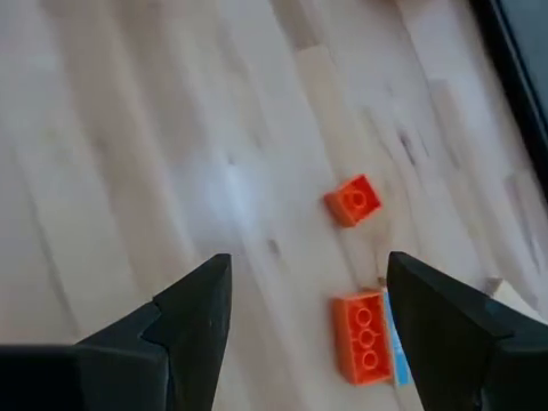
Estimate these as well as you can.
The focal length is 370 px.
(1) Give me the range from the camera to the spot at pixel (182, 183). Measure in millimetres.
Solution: In this image, the depth of the spot at pixel (182, 183) is roughly 272 millimetres.
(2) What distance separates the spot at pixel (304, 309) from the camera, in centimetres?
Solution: The spot at pixel (304, 309) is at a depth of 28.7 centimetres.
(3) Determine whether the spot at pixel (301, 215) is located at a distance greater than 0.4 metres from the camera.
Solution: no
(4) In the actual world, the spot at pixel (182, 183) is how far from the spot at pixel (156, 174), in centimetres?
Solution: Between the spot at pixel (182, 183) and the spot at pixel (156, 174), the distance is 1.9 centimetres.
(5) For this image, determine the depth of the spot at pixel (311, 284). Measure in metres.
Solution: The camera sees the spot at pixel (311, 284) at a depth of 0.292 metres.
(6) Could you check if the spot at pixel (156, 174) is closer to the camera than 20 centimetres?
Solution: no
